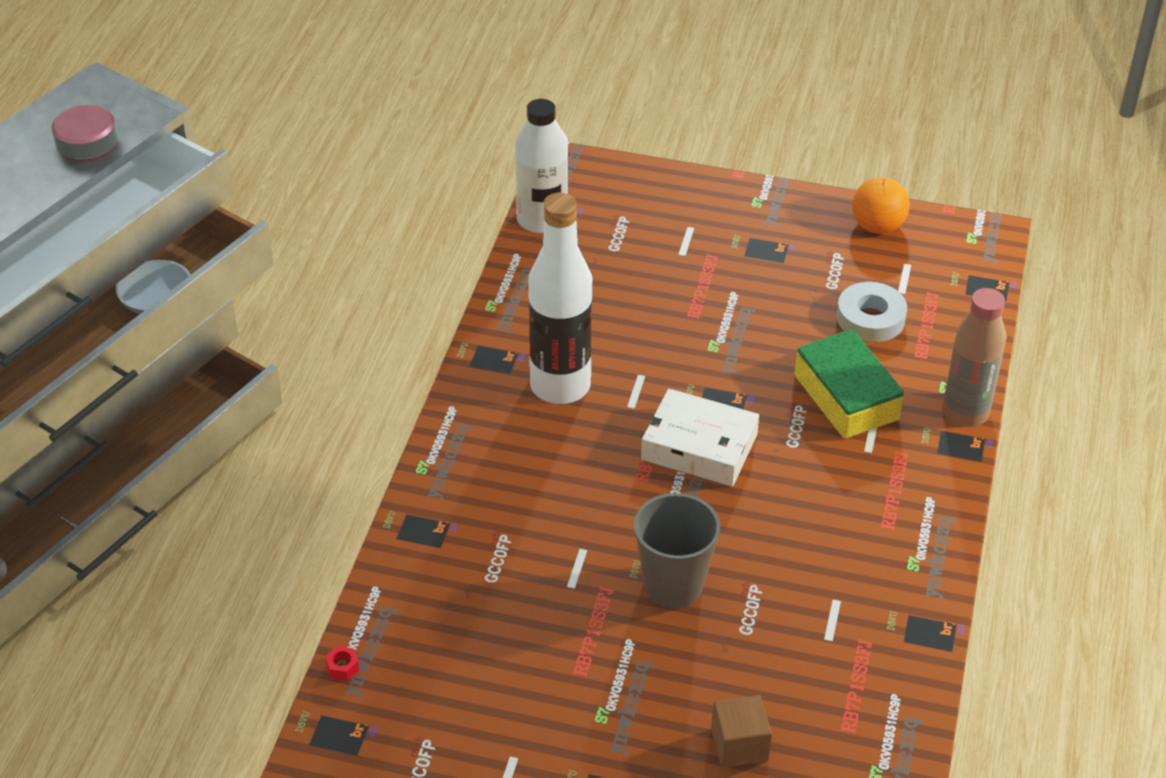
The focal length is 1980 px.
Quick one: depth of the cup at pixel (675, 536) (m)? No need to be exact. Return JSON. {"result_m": 1.8}
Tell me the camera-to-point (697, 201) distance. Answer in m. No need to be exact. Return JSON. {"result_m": 2.2}
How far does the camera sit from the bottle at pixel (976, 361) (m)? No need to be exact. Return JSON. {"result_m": 1.9}
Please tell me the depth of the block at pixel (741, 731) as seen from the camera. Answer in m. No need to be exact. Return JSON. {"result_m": 1.6}
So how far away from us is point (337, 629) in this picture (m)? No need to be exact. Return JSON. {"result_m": 1.8}
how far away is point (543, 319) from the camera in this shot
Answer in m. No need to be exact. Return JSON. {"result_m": 1.9}
